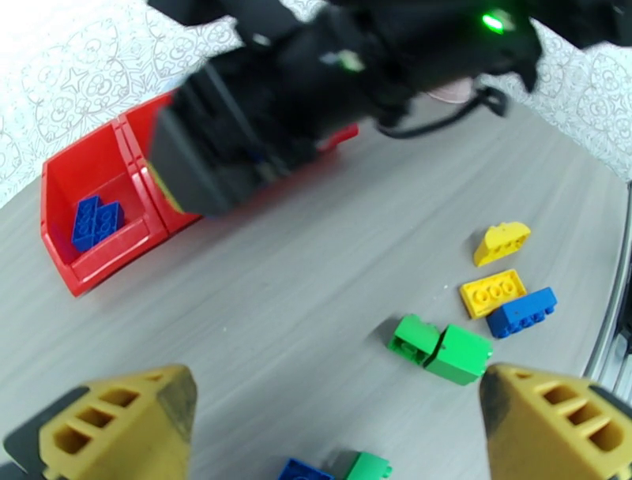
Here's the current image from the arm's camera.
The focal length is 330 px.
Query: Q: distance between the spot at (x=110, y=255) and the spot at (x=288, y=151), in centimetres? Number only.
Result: 22.2
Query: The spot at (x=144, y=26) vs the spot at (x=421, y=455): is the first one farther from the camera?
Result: Yes.
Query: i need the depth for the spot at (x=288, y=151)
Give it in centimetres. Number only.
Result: 14.0
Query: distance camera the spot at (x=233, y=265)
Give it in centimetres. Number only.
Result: 29.3
